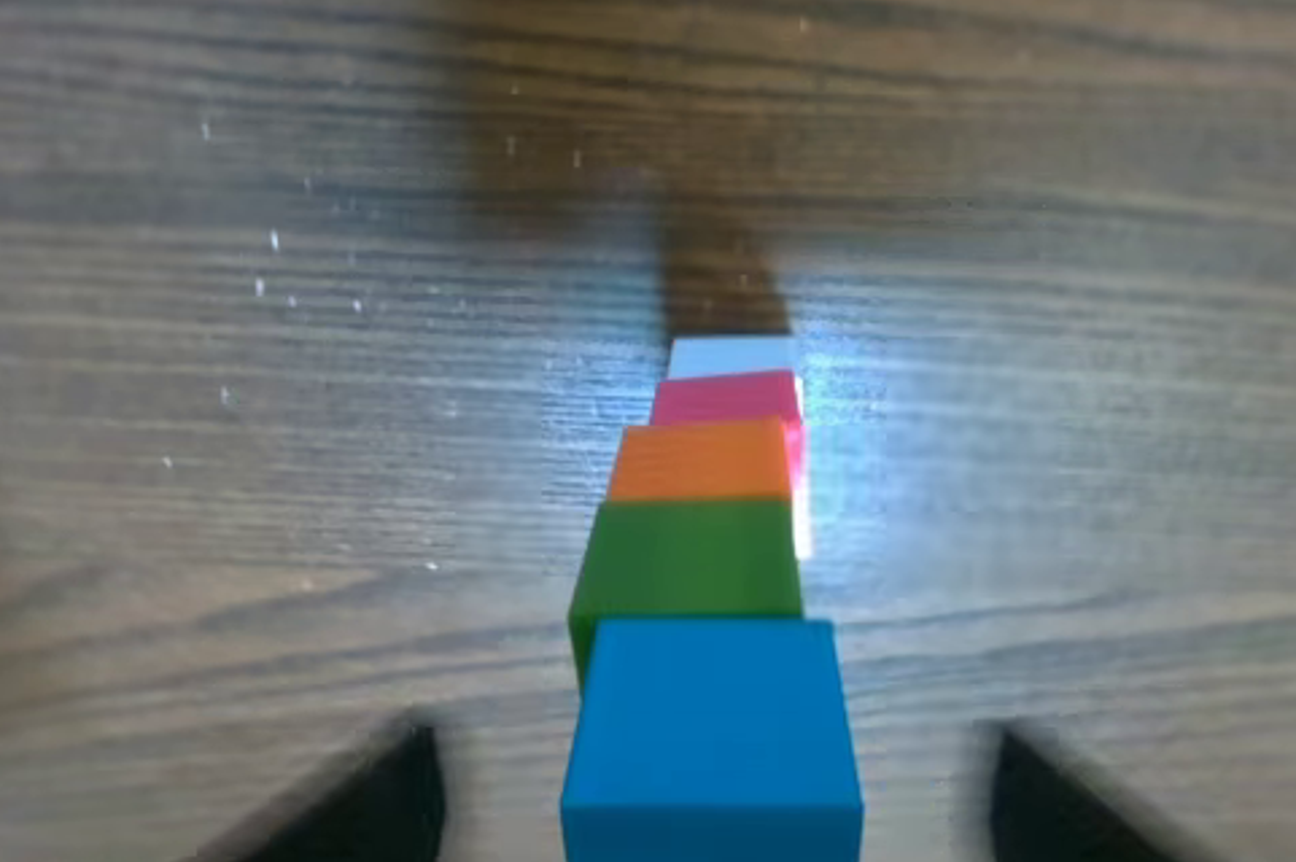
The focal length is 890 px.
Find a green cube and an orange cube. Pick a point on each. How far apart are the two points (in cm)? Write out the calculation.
Green cube: at (688, 558), depth ≈ 10.6 cm
Orange cube: at (709, 461), depth ≈ 12.4 cm
Difference across the image ≈ 1.2 cm
Depth difference = 12.4 − 10.6 = 1.8 cm
Distance = √(difference across the image² + depth difference²) = √(1.2² + 1.8²) = 2.2 cm
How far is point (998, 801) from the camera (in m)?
0.095
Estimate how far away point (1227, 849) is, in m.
0.259
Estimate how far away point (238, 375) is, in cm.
19.7
